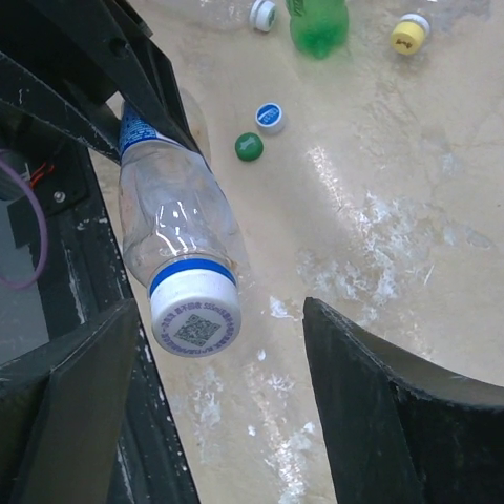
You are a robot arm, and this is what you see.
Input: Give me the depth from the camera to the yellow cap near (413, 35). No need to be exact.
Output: Depth: 38 centimeters.
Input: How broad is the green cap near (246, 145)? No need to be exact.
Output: 3 centimeters or so.
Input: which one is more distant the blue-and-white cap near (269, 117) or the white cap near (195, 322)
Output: I'd go with the blue-and-white cap.
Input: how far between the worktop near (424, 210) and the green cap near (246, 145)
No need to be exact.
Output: 19 centimeters or so.
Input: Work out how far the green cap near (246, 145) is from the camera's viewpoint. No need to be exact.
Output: The depth is 44 centimeters.
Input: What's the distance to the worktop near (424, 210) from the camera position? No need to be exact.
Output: About 38 centimeters from the camera.
